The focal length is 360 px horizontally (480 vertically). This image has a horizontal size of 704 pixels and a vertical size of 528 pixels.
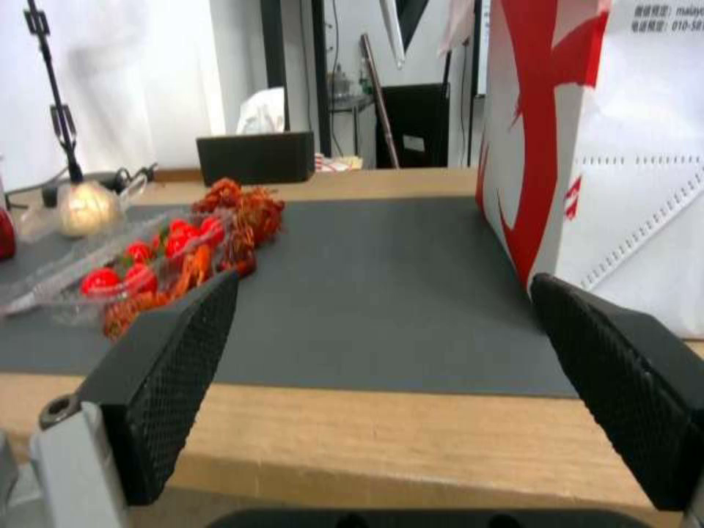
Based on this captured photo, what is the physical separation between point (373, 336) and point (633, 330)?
207 millimetres

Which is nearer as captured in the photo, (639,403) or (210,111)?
(639,403)

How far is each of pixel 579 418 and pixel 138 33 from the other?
99.3cm

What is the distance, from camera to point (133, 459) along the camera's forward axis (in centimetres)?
7.4

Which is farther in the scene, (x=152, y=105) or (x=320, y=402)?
(x=152, y=105)

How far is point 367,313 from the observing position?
12.23 inches

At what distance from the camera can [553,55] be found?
25.2 centimetres

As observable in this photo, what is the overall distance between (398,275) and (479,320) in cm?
9.8

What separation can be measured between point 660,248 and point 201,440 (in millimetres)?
307

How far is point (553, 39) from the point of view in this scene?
0.825 ft

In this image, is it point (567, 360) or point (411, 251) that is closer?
point (567, 360)

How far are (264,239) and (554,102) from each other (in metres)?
0.339

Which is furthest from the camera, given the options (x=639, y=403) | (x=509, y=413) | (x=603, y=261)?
(x=603, y=261)

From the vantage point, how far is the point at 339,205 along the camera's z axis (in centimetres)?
58.6

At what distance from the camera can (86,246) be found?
463 mm

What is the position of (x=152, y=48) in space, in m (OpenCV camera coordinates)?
(-0.437, -0.358, 0.776)

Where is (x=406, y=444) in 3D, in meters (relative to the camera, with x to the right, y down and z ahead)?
(0.030, 0.074, 0.198)

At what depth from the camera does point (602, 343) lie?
89 mm

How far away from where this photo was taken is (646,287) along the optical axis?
0.799 ft

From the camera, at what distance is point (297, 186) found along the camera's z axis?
0.720m

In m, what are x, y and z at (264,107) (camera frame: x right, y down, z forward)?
(-0.187, -0.253, 0.756)

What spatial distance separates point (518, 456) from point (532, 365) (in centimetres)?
6.9

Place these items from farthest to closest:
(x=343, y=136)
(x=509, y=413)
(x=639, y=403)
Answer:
(x=343, y=136), (x=509, y=413), (x=639, y=403)
